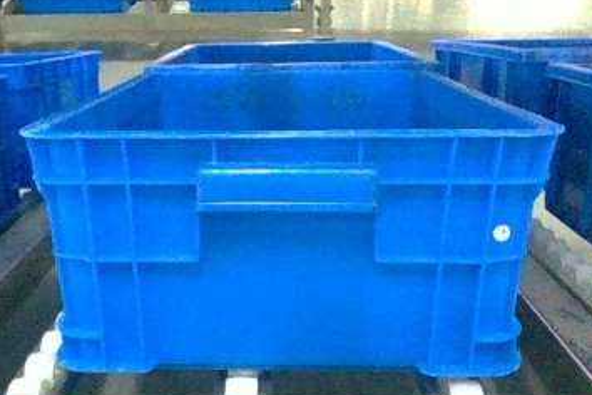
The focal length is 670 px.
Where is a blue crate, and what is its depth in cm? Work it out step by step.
Location: (326, 216)
Edges: (51, 215), (529, 222)
Size in pixels = sqrt((529 - 51)^2 + (222 - 215)^2) = 478 px
Real size ≈ 29.3 cm
Distance from the camera = focal length * real size / size in pixels = 670 * 29.3 / 478 = 41.1 cm
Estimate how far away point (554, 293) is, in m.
0.535
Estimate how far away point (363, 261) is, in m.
0.414
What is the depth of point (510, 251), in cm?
41.1
